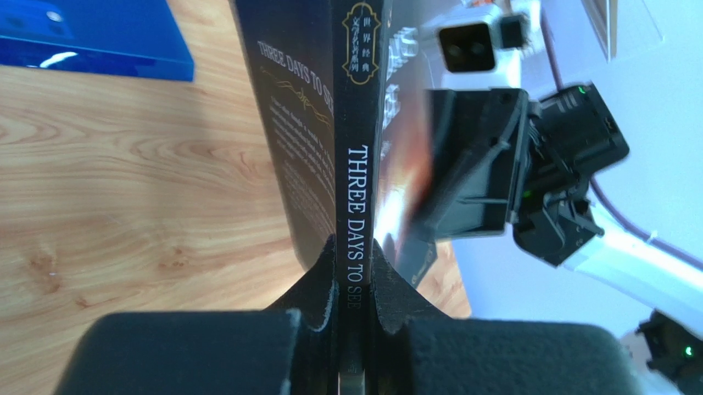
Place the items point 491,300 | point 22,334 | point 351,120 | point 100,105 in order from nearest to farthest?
point 351,120 → point 22,334 → point 100,105 → point 491,300

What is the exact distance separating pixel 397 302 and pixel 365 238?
1.7 centimetres

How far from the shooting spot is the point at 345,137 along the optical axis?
0.243 feet

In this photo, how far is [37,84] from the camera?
10.04 inches

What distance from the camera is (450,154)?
0.245 m

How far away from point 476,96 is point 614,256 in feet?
0.734

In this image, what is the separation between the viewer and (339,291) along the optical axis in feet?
0.293

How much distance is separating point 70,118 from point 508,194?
328 millimetres

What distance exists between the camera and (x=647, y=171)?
0.697m

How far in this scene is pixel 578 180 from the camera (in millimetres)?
300

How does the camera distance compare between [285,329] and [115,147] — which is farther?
[115,147]

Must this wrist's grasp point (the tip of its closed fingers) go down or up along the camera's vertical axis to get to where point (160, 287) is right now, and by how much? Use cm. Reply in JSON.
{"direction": "down", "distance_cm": 5.1}

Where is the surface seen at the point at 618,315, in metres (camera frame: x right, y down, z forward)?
(0.566, 0.249, 0.761)

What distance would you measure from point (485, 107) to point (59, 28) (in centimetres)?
32.0

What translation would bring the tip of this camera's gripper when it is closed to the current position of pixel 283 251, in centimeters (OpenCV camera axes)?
(-8.3, 3.9, 26.1)

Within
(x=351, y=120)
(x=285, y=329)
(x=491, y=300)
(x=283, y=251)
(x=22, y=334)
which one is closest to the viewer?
(x=285, y=329)

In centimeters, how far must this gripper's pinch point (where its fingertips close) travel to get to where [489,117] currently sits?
14.5

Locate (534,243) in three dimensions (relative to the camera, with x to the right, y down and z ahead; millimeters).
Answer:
(166, 40, 331)

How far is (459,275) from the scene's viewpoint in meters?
0.867

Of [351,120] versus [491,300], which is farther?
[491,300]

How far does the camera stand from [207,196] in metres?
0.347

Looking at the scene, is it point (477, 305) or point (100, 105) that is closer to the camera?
point (100, 105)

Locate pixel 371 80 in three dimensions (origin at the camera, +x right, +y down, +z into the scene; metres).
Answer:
(0.003, -0.023, 0.068)

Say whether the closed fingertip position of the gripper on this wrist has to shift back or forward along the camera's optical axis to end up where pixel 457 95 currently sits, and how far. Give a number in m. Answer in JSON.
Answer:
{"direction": "forward", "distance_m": 0.114}

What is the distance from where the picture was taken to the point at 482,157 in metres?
0.225

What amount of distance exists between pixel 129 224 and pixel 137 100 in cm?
11.5

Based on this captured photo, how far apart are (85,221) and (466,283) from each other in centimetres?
80.9
